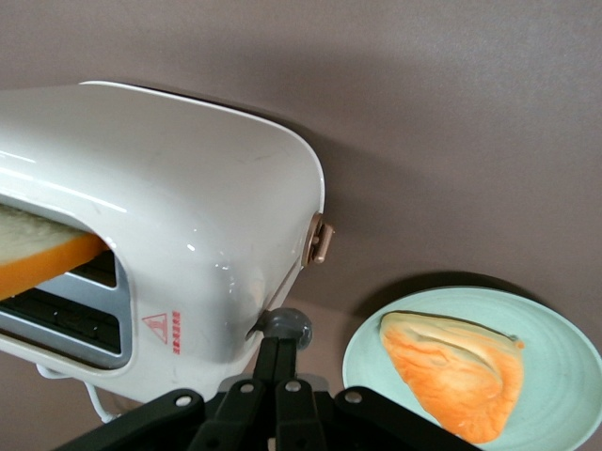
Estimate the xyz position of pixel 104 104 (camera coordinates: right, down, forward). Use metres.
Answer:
(-0.118, -0.072, 0.212)

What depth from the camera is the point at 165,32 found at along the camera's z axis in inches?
10.55

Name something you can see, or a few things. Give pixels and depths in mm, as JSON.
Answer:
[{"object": "grey button", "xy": [285, 327], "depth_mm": 162}]

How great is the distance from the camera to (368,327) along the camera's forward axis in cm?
30.8

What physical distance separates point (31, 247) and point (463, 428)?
31.8 cm

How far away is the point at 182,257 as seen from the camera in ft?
0.46

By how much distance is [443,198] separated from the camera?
26.4 centimetres

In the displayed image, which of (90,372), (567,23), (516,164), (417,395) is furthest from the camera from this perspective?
(417,395)

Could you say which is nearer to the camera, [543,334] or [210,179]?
[210,179]

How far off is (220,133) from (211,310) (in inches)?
4.17

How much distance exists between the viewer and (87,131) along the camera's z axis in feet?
0.54

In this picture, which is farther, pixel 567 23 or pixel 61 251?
pixel 567 23

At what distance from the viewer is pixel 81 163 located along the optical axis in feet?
0.47

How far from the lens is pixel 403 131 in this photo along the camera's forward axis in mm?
253

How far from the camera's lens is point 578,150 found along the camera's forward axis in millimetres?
231

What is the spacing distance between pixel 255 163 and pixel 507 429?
0.33 meters

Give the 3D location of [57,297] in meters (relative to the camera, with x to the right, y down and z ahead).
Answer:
(-0.136, 0.039, 0.197)

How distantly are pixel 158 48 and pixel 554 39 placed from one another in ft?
0.88
